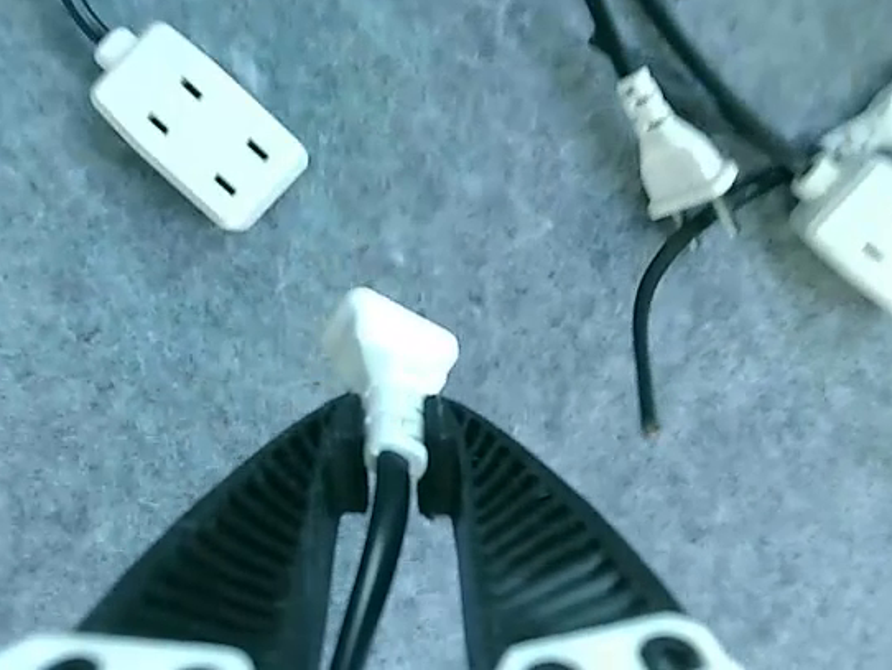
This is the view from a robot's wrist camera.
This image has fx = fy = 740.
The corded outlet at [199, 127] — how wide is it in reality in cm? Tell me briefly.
2.9 centimeters, roughly.
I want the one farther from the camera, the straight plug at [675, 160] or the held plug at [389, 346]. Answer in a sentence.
The straight plug, it's more distant.
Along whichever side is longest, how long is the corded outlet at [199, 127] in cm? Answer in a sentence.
It's 5.8 centimeters long.
